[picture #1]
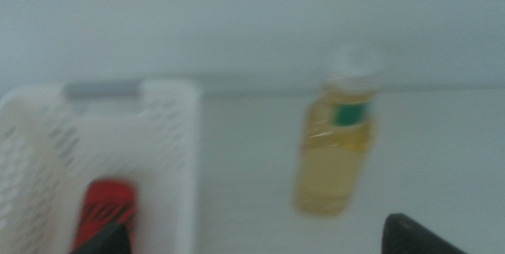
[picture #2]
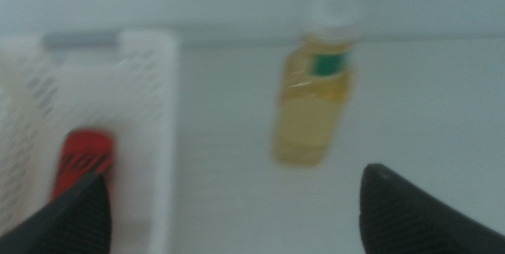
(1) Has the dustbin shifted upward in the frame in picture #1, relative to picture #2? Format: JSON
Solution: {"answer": "no"}
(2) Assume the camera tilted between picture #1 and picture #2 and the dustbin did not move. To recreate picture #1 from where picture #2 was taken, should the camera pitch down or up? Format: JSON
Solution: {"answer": "up"}
